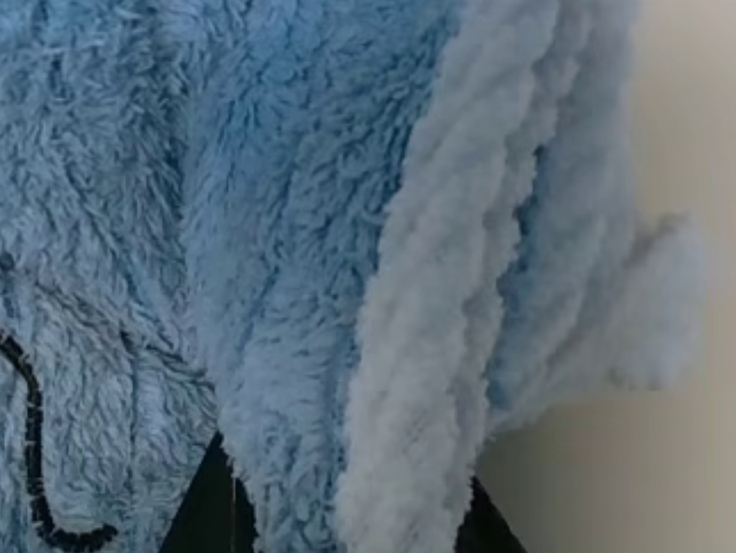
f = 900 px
**Question:** Please identify which of the surface at <101, 234> and the surface at <446, 199> is nearest the camera.
**Answer:** The surface at <446, 199>.

**Question:** Please identify which of the surface at <481, 69> and the surface at <67, 243> is nearest the camera.
**Answer:** The surface at <481, 69>.

**Question:** How far off is the rag at <129, 263> from whoever took this picture?
**Answer:** 10.9 centimeters.

**Question:** The surface at <632, 266> — depth?
**Answer:** 10.7 centimeters.

**Question:** How far off is the surface at <481, 69> from the rag at <129, 263>?
**Answer:** 5.0 centimeters.

**Question:** What distance is the surface at <28, 238> from the camera at?
**Answer:** 10.8 centimeters.

**Question:** Calculate the distance from the surface at <67, 243> to the surface at <446, 199>.
**Answer:** 5.1 centimeters.

**Question:** What distance is there between the surface at <632, 266> and the surface at <101, 234>?
**Answer:** 6.2 centimeters.

